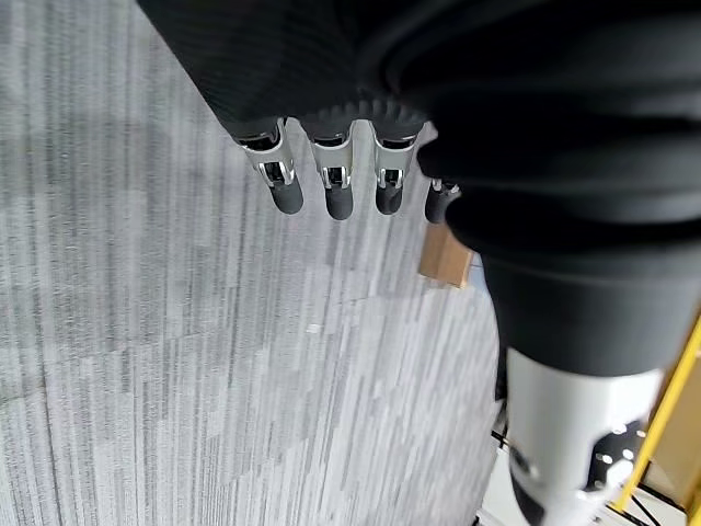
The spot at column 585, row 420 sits 6.6 cm from the camera.
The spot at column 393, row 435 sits 127.4 cm from the camera.
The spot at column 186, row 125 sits 49.0 cm from the camera.
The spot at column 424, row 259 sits 106.2 cm from the camera.
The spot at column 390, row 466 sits 134.3 cm from the camera.
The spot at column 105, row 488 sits 57.4 cm from the camera.
